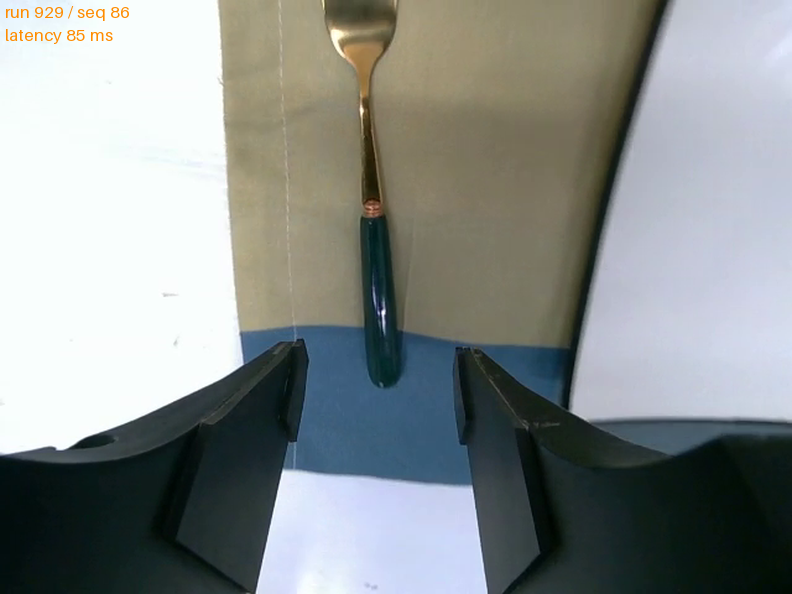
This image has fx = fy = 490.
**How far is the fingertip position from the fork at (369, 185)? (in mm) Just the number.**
71

